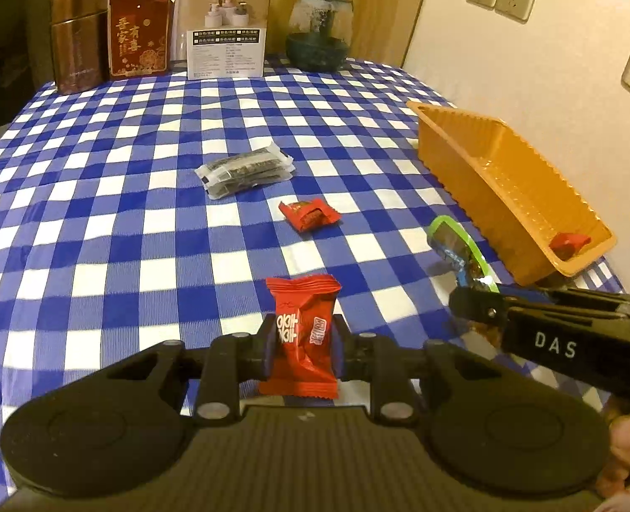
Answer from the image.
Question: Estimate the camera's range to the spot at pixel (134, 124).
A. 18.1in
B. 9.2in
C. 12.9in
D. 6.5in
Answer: C

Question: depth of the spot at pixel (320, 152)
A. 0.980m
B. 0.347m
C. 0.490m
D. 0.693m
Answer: B

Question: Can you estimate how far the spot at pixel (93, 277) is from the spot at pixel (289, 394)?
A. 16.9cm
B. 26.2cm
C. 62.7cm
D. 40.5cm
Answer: A

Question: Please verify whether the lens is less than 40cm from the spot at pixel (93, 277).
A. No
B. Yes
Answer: B

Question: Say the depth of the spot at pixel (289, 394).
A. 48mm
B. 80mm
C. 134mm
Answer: C

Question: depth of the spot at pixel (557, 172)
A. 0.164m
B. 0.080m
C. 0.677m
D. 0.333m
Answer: D

